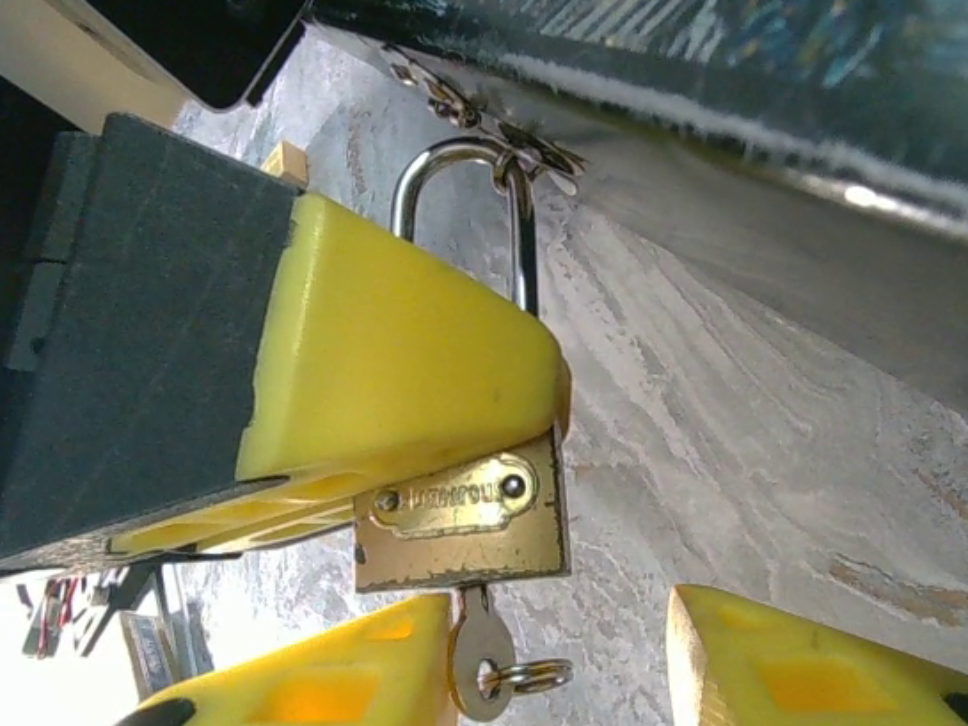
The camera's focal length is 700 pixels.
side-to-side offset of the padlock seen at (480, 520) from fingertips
It comes to 0.012 m left.
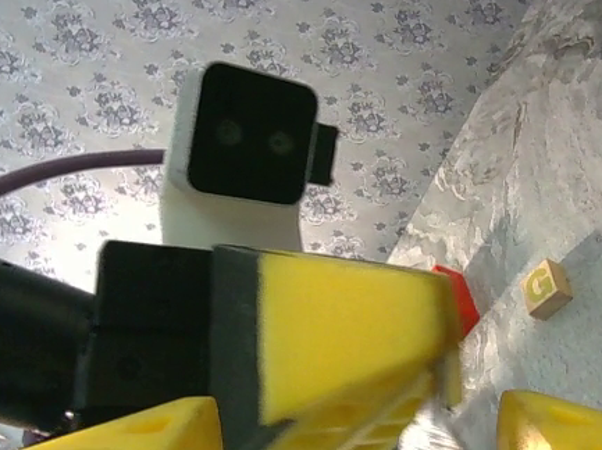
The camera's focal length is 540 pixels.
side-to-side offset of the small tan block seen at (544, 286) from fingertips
It comes to 0.129 m right.
